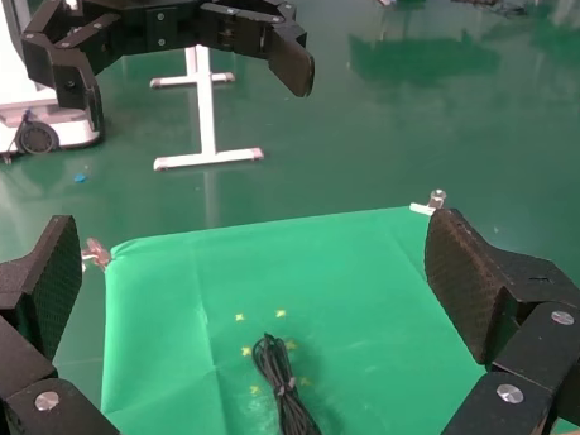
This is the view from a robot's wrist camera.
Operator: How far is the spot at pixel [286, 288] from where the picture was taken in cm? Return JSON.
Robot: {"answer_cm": 86.2}
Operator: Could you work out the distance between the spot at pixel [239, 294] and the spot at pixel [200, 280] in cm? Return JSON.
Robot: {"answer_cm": 7.1}
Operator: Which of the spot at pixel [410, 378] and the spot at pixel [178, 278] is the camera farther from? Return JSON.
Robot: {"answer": "spot at pixel [178, 278]"}
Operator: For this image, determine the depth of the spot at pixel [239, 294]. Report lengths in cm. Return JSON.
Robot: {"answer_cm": 84.8}
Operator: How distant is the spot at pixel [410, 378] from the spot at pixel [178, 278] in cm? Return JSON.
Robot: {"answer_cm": 37.4}
